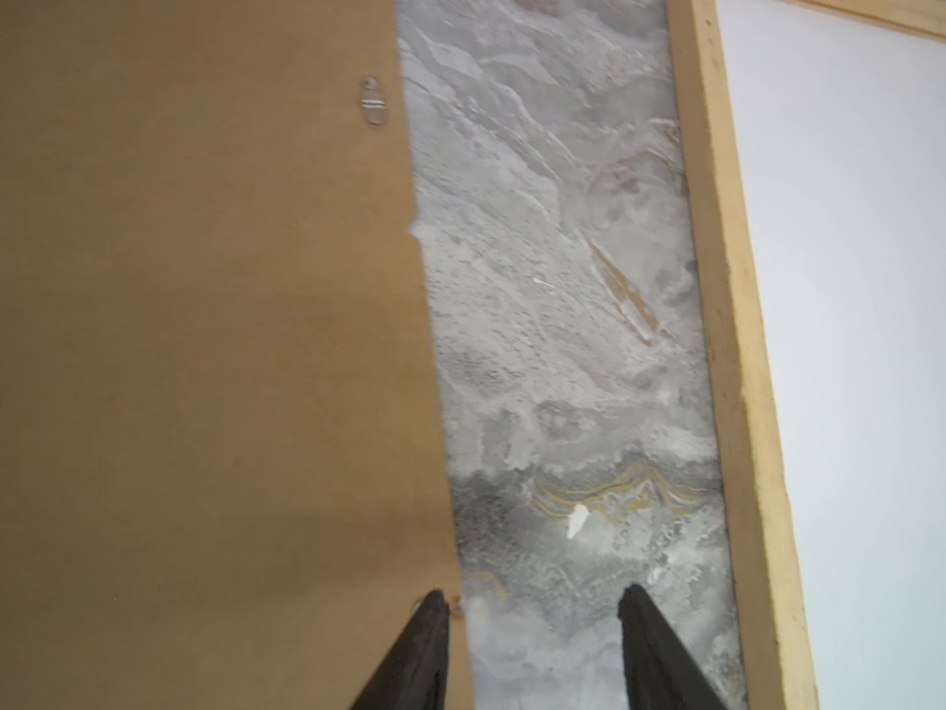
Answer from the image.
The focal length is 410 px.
<question>how far ahead of the gripper tips is the brown backing board at 182,317 along its axis
1: 0.038 m
2: 0.077 m</question>
<answer>2</answer>
<question>What lateral offset separates the brown backing board at 182,317 from the gripper's fingertips?
1: left by 0.121 m
2: right by 0.121 m</question>
<answer>1</answer>
<question>In the wrist cam, what up/down offset separates the end effector's pointing axis from the brown backing board at 182,317?
1: down by 0.041 m
2: up by 0.041 m</question>
<answer>2</answer>
